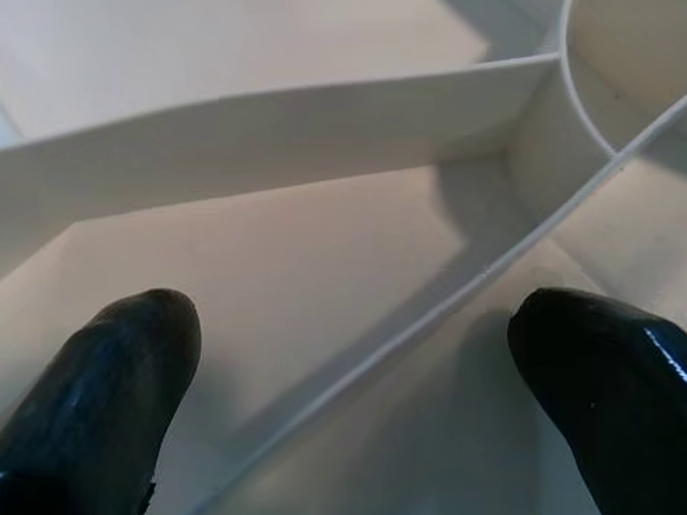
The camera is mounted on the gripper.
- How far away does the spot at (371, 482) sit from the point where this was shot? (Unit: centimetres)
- 9.8 cm
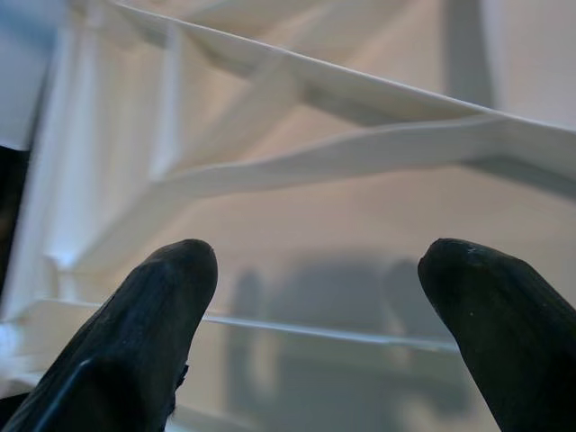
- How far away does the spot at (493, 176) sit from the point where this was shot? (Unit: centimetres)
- 12.9 cm
